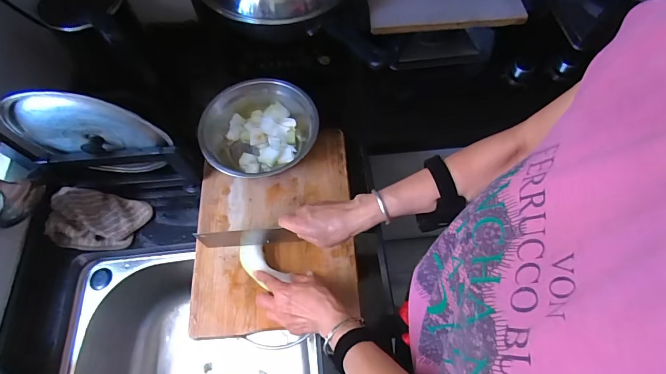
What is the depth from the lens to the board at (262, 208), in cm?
64.5
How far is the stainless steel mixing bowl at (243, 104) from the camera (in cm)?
68.8
